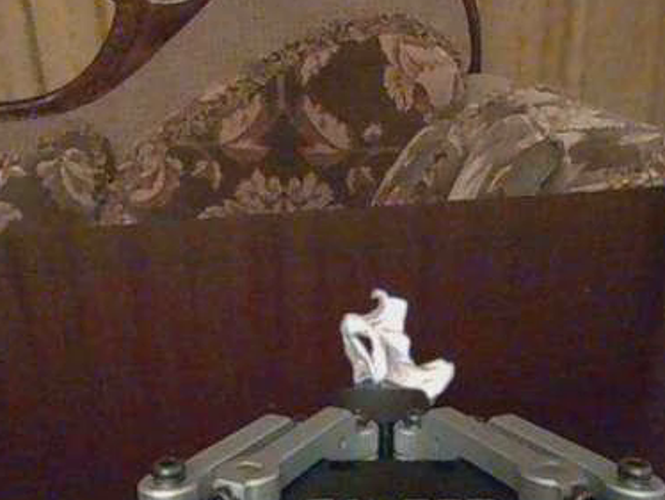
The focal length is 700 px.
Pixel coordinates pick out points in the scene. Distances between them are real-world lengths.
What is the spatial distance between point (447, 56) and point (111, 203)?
71.7 centimetres

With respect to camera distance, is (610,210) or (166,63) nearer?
(610,210)

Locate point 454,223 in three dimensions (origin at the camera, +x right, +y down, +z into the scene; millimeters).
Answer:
(77, -17, 437)

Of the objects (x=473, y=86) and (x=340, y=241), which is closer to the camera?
(x=340, y=241)

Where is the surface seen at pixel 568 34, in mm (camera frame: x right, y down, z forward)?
(749, -685, 2185)

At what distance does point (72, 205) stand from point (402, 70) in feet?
2.254

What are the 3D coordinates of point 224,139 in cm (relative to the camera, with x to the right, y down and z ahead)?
(-20.4, -21.0, 132.4)

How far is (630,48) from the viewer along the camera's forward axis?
7.368ft

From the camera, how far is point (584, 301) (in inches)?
13.18

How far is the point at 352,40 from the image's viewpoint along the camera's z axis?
131.7 cm

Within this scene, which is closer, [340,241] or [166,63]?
[340,241]

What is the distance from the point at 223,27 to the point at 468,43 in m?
0.557

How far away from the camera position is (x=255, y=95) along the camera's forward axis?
1.324 m

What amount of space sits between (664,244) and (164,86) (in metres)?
1.291

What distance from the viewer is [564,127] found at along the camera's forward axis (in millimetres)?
1098

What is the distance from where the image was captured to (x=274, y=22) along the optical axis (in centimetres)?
145.3

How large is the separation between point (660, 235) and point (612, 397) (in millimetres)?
179

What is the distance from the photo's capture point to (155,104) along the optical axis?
1501mm

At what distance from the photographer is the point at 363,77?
132.1 centimetres

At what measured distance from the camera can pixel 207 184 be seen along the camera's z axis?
1.314 metres

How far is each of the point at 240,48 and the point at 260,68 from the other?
15.3cm
